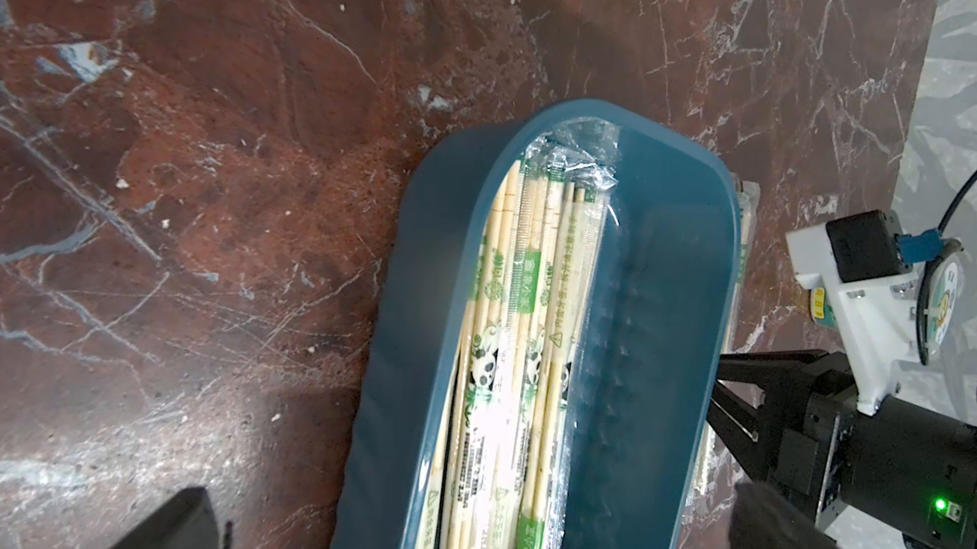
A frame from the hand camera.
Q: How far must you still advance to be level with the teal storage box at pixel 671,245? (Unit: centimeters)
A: about 16.6 centimeters
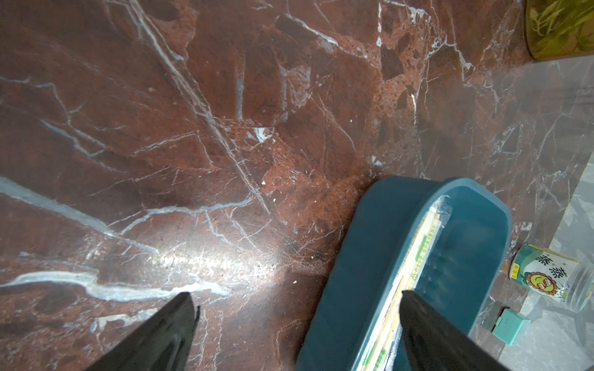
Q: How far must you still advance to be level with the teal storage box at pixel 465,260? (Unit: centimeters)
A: about 10.6 centimeters
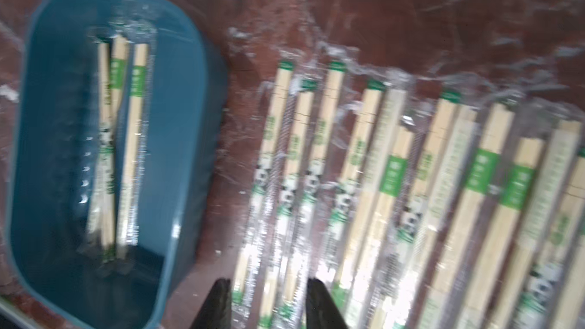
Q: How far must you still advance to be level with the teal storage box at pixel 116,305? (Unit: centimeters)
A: about 9.4 centimeters
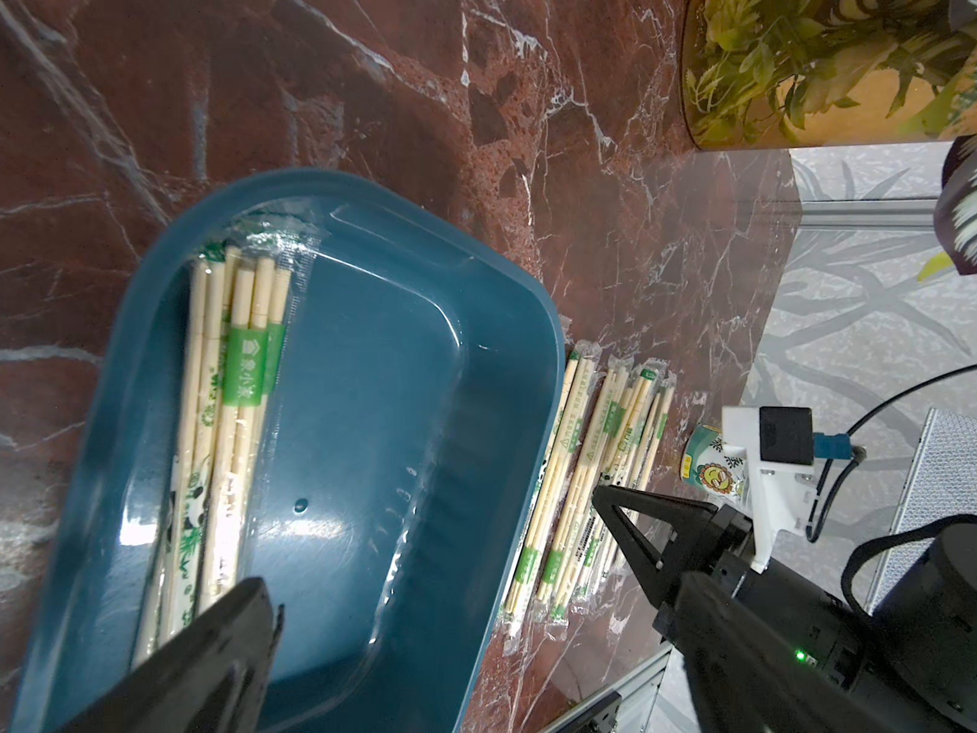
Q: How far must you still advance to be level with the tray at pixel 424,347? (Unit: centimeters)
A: about 13.3 centimeters
